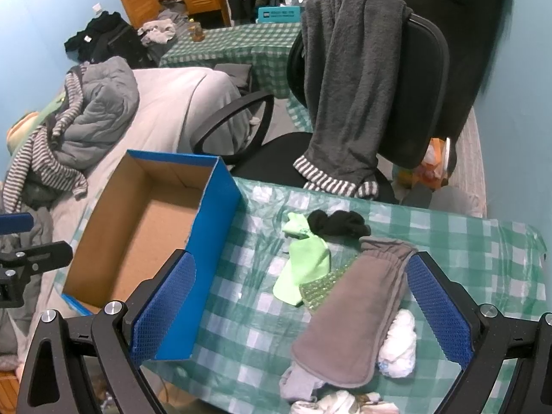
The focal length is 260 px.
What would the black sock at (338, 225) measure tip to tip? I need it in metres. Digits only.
0.093

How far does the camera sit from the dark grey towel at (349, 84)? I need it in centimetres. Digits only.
60.4

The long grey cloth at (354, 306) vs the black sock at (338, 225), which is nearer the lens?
long grey cloth

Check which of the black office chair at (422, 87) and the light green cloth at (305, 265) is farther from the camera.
black office chair

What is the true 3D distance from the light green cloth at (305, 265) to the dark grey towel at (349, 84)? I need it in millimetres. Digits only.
442

